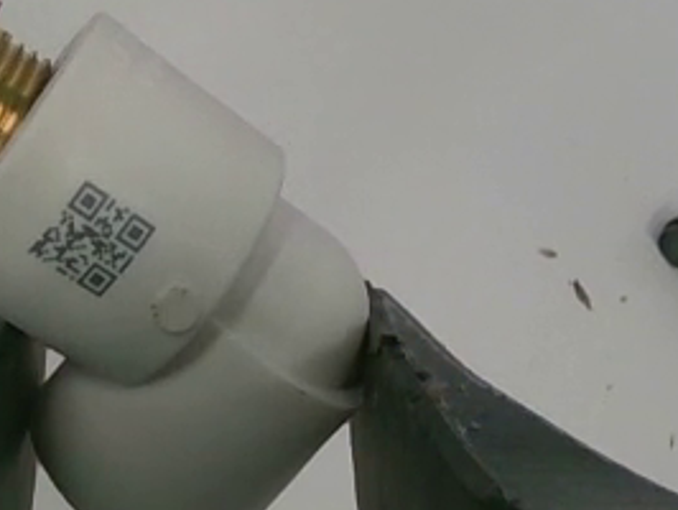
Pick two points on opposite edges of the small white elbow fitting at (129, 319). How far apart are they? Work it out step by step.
Real size ≈ 4.5 cm
Edges: (36, 423), (279, 152)
Size in the image = √((279 − 36)² + (423 − 152)²) = 364 px
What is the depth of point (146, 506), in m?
0.120
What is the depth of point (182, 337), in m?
0.111
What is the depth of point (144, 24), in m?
0.437
